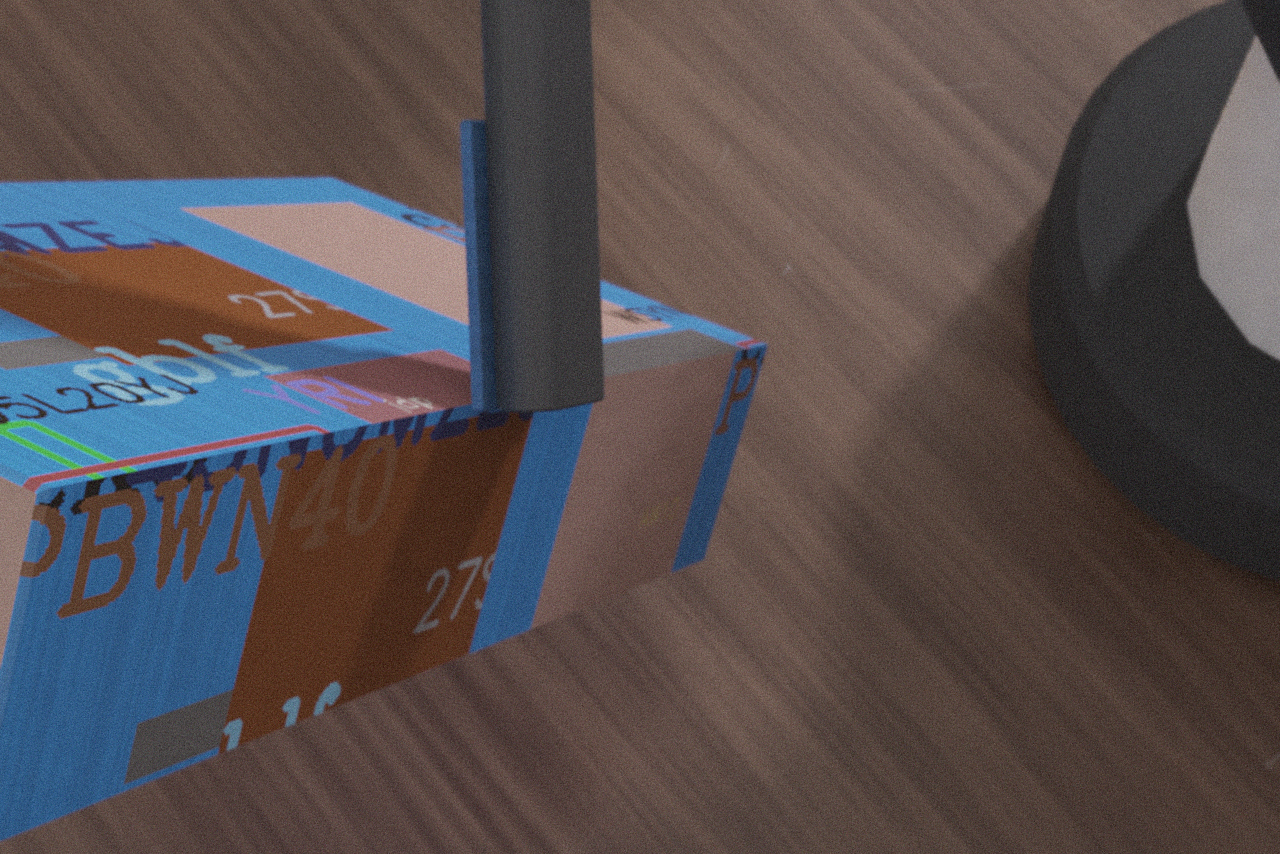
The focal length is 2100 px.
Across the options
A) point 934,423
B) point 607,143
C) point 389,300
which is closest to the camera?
point 389,300

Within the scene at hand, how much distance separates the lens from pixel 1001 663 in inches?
15.25

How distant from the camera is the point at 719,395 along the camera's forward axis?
32.4cm

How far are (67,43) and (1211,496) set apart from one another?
0.832 ft

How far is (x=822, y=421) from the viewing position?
409mm

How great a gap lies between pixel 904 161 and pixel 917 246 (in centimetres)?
2.0

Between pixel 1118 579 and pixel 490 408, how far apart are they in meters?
0.178

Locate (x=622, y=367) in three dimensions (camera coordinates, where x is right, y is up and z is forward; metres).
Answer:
(-0.002, 0.008, 0.293)

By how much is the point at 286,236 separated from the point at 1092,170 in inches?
6.24

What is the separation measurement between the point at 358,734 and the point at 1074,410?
146 mm

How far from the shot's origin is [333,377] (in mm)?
249

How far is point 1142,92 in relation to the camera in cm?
39.9

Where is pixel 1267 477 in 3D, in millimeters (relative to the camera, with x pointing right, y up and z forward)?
(109, -9, 366)

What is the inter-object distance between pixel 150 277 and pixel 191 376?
41 millimetres

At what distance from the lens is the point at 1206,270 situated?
379mm

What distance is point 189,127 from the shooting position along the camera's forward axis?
43.9 centimetres

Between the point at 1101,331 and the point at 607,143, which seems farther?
the point at 607,143

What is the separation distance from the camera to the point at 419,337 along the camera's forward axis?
0.914 feet

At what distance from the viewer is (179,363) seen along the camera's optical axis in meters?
0.238

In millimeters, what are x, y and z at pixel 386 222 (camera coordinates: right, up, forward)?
(-42, 34, 345)

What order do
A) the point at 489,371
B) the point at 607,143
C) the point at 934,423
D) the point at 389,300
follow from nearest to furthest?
the point at 489,371 < the point at 389,300 < the point at 934,423 < the point at 607,143

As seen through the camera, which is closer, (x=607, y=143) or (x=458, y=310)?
(x=458, y=310)

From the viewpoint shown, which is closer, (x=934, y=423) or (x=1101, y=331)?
(x=1101, y=331)
